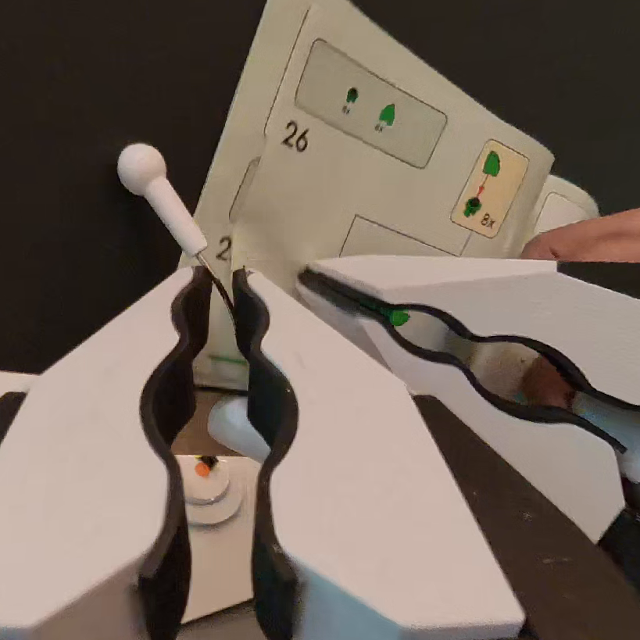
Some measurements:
Of the surface at (572, 405) and the surface at (356, 610), the one nearer the lens is the surface at (356, 610).
As the crow flies, the surface at (51, 423) to the surface at (356, 610) is 2 inches.
Between the surface at (51, 423) and the surface at (87, 580), the more distant from the lens is the surface at (51, 423).
The distance between the lens and the surface at (307, 404) is 4 inches.
The distance from the surface at (87, 580) to the surface at (75, 437) is 1 inch.
The surface at (75, 437) lies at roughly 3 inches from the camera.
